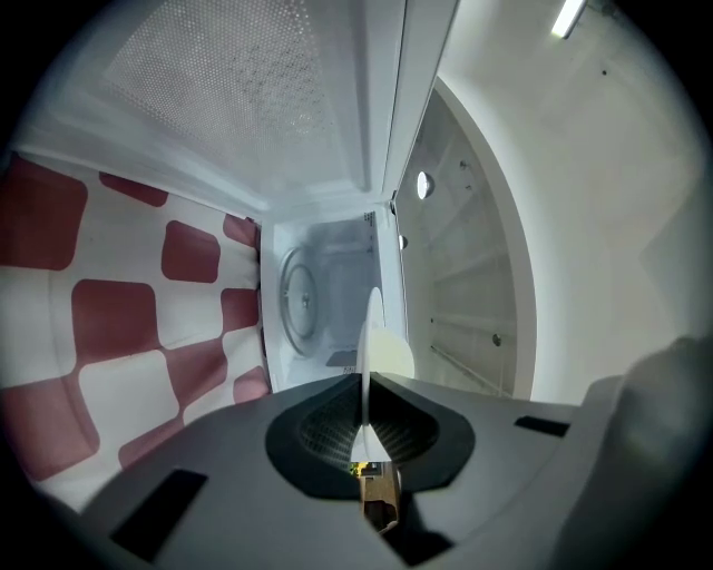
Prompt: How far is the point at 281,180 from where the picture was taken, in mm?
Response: ~177 millimeters

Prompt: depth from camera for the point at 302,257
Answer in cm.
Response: ~37.5 centimeters

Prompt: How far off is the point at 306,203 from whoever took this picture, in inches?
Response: ~9.2 inches

